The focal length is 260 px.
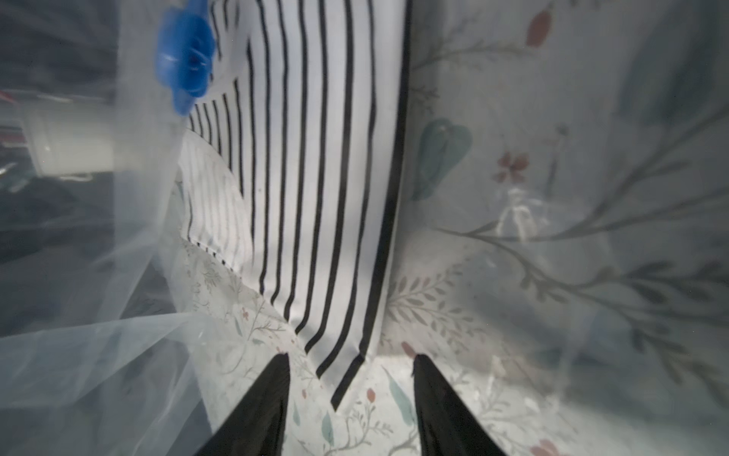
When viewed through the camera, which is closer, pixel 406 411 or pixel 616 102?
pixel 616 102

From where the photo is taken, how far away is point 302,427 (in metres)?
0.224

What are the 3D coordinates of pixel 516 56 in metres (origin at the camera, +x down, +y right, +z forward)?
(-0.048, 0.050, 0.079)

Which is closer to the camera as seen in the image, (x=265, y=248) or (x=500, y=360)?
(x=500, y=360)

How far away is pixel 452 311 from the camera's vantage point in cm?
11.0

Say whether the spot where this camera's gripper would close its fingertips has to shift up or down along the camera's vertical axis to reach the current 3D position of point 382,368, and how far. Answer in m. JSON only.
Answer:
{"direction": "down", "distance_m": 0.026}

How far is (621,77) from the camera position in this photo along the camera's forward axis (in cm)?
6.6

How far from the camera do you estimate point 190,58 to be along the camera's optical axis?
0.117 metres

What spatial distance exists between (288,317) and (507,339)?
5.84 inches

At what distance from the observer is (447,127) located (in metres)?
0.096

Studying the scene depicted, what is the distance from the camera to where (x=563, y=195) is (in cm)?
7.8

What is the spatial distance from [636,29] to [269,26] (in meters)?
0.149

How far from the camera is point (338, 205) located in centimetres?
13.8

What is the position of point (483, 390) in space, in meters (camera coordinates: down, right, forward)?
(0.065, 0.055, 0.107)

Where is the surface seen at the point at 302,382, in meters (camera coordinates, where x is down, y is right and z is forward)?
(0.120, -0.042, 0.208)

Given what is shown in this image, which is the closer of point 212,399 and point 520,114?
point 520,114

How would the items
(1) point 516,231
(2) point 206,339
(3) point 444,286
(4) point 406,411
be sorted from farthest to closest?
(2) point 206,339
(4) point 406,411
(3) point 444,286
(1) point 516,231

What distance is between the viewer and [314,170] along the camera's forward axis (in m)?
0.144

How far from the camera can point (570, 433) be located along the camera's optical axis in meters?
0.089

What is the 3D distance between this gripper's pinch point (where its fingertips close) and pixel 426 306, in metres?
0.043

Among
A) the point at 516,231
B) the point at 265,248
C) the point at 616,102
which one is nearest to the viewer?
the point at 616,102

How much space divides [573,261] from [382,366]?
10.5cm

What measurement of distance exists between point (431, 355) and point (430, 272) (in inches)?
1.55

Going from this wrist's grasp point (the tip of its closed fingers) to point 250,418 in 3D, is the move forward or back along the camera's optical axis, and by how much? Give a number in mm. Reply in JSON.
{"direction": "back", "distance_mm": 31}

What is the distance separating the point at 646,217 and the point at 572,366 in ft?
0.161

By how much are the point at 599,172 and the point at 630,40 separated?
30 mm

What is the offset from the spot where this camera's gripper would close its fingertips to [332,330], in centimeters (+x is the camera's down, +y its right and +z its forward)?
(1.4, -1.4, 7.2)
